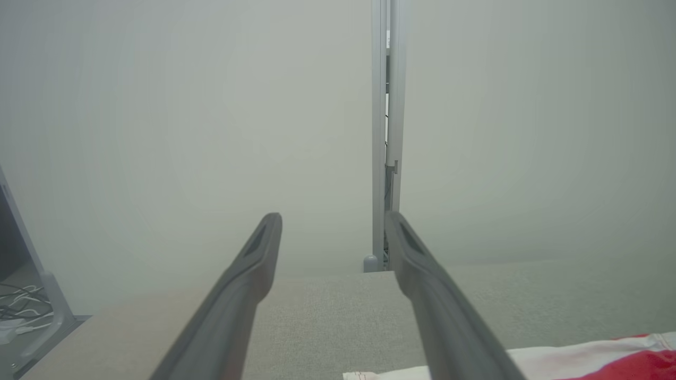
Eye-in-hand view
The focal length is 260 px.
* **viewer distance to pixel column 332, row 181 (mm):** 631
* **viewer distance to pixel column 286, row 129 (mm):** 590
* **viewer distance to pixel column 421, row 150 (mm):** 630
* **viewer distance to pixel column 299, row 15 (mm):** 523
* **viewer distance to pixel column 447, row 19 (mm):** 543
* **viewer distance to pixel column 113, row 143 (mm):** 573
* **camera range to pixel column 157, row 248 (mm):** 659
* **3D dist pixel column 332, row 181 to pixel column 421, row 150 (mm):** 228
